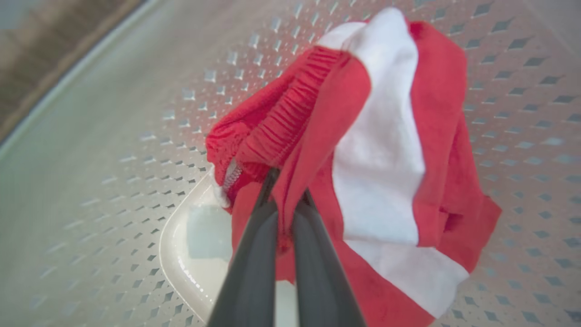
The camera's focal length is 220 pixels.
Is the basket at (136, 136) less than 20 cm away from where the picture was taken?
Yes
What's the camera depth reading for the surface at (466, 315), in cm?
13.6
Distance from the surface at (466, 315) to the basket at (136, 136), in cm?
22.2
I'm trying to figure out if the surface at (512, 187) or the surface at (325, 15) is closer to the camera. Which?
surface at (325, 15)
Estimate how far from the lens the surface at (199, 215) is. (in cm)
20.0
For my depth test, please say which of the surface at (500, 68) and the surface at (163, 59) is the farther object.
surface at (500, 68)
